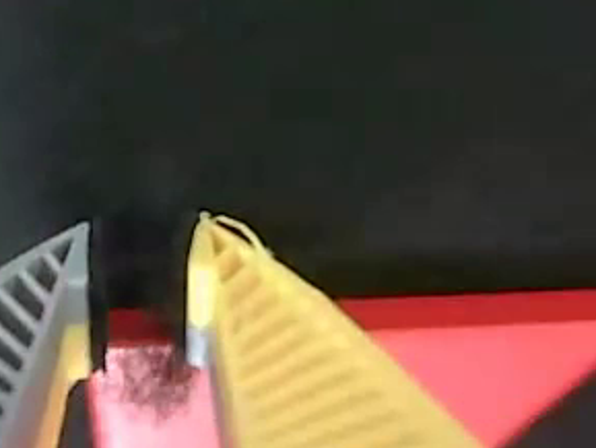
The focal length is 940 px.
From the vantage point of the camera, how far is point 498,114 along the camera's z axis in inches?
4.79

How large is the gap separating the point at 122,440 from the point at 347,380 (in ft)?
0.133

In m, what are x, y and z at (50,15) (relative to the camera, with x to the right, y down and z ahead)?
(-0.030, -0.026, 0.111)

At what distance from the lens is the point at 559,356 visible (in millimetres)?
128

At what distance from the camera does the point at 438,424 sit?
0.327 ft

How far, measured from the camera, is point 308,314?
0.110 m

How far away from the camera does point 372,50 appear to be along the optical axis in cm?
11.7

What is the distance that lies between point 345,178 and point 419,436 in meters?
0.037

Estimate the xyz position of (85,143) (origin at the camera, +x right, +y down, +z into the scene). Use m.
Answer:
(-0.027, -0.010, 0.119)

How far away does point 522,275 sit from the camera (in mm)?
132

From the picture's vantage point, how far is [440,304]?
0.428 feet

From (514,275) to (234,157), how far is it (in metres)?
0.040

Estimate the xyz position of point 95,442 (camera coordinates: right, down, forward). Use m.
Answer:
(-0.030, 0.032, 0.140)

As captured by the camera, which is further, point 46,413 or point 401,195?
point 401,195

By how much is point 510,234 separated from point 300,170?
0.029 metres

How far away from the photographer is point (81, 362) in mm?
114

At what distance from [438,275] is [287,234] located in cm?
2.1

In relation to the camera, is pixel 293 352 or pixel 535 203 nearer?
pixel 293 352

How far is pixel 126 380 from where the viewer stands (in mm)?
125

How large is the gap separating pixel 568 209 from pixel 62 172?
2.57 inches
